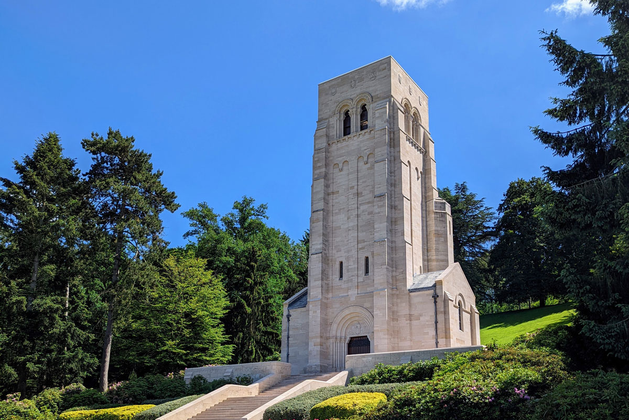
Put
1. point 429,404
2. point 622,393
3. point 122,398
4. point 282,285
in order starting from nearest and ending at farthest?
point 622,393
point 429,404
point 122,398
point 282,285

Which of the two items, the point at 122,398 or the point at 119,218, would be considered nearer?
the point at 122,398

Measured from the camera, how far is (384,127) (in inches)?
1240

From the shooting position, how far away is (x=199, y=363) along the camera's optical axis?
3291cm

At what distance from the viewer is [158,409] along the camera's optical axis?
20.6 metres

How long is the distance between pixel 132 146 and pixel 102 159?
1854 mm

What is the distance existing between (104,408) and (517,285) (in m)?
31.3

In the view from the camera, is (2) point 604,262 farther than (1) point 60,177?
No

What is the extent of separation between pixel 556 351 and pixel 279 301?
26.3 meters

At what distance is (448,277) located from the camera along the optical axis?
28141mm

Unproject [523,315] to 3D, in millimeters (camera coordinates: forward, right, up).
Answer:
(40594, 15477, -7767)

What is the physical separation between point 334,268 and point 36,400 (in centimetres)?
1605

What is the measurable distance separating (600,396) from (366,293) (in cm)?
1919

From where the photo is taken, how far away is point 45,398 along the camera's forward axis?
2523 cm

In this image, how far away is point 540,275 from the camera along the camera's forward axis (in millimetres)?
42344

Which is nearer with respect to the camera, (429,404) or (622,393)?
(622,393)

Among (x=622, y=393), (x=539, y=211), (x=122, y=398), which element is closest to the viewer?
(x=622, y=393)

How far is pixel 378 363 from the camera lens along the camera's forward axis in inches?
890

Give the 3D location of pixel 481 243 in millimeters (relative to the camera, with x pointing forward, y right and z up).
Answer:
(49281, 15027, -3034)

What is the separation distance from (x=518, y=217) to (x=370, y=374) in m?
28.6

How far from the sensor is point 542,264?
141 ft

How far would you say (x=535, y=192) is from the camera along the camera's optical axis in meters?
17.5

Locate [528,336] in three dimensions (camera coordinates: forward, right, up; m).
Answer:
(18.39, 7.15, -4.24)
